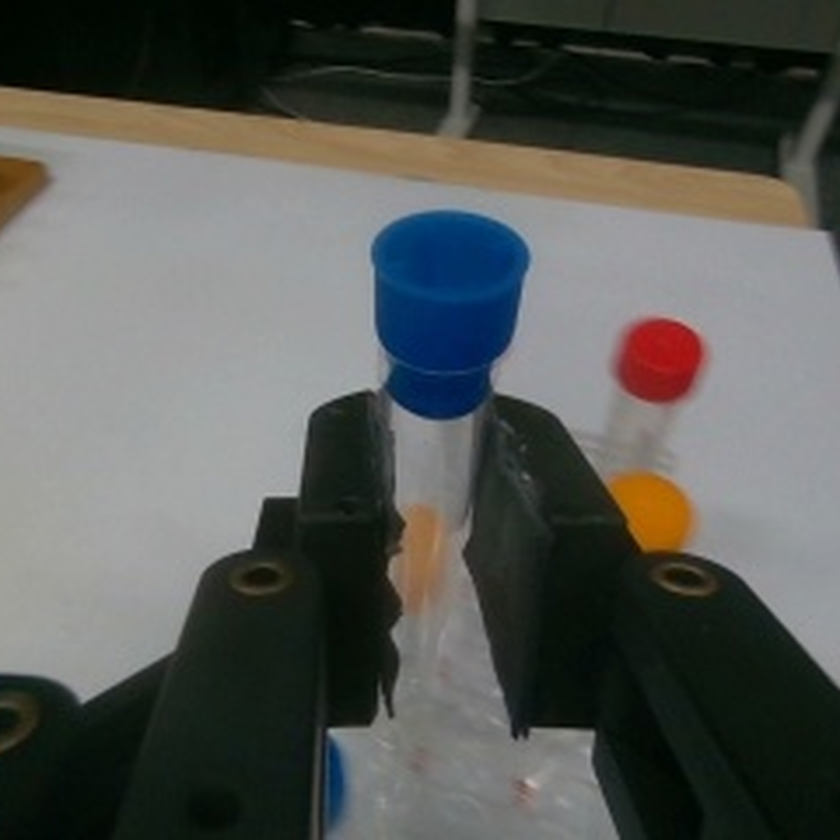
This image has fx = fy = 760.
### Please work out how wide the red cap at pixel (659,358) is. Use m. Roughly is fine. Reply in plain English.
To fit around the red cap at pixel (659,358), the fingers should spread 0.02 m.

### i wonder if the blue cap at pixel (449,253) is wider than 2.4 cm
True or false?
False.

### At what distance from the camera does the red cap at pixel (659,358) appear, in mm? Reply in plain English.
The red cap at pixel (659,358) is at a depth of 186 mm.

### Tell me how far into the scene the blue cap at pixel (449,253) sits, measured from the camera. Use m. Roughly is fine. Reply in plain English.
In camera coordinates, the blue cap at pixel (449,253) has a depth of 0.07 m.

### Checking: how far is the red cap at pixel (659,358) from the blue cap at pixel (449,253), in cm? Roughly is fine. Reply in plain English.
Measured point to point, the red cap at pixel (659,358) and the blue cap at pixel (449,253) are 13 cm apart.

